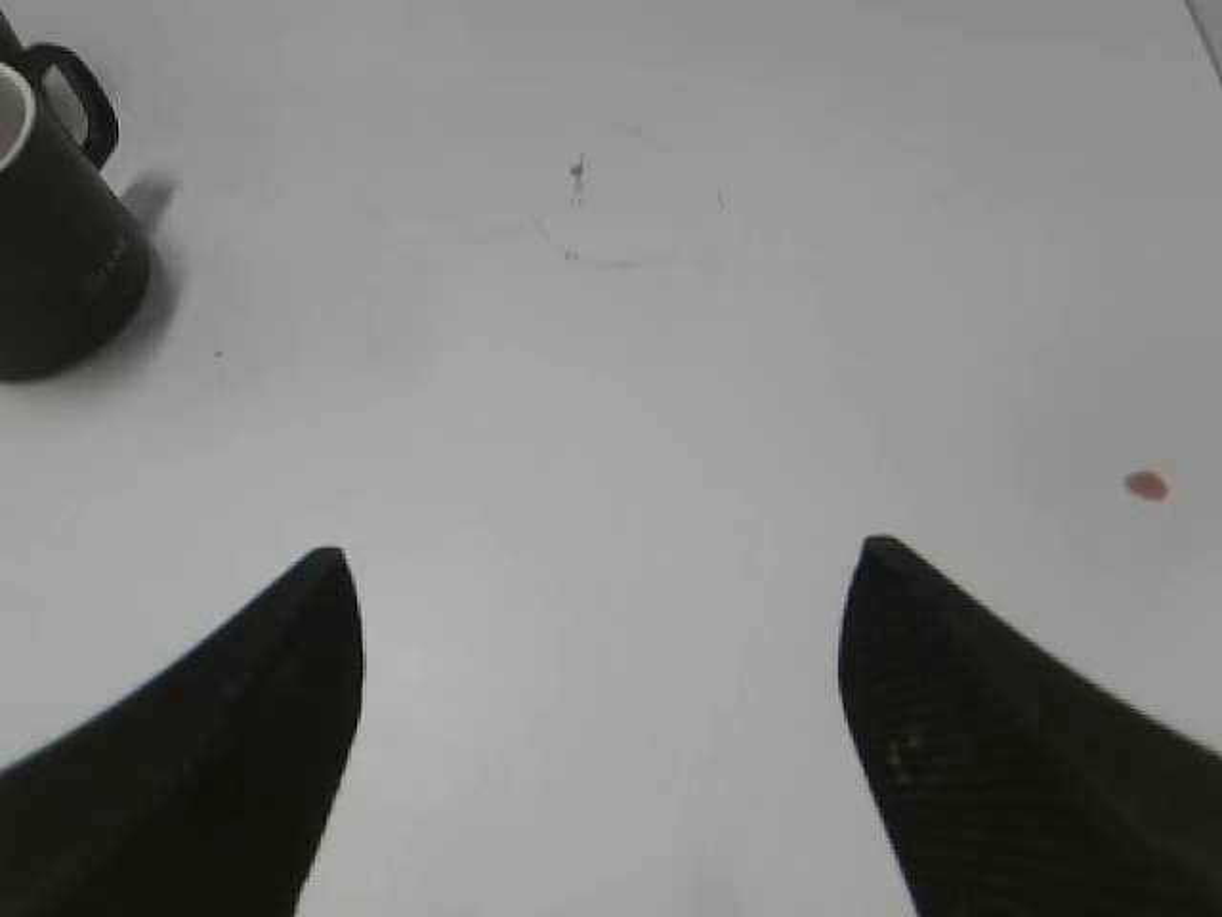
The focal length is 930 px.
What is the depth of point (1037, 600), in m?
0.330
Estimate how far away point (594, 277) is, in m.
0.405
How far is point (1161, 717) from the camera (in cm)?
31.0
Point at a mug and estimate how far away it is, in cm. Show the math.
Position in the image: (73, 249)
Opposite edges: (75, 56), (75, 362)
Size in the image = 362 - 56 = 306 px
True size: about 12.6 cm
Distance = focal length * true size / size in the image = 930 * 12.6 / 306 = 38.3 cm
